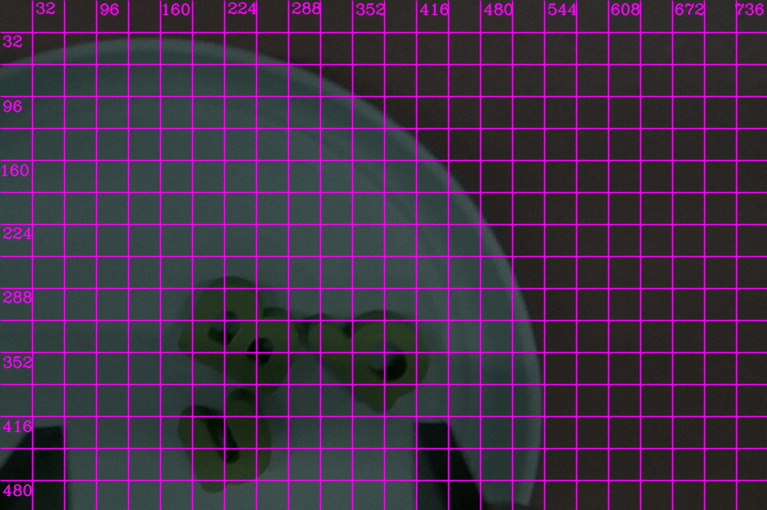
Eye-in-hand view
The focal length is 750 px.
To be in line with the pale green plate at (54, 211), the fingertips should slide 56 millimetres left.
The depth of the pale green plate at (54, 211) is 213 millimetres.
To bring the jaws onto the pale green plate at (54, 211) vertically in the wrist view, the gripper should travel 43 millimetres up.
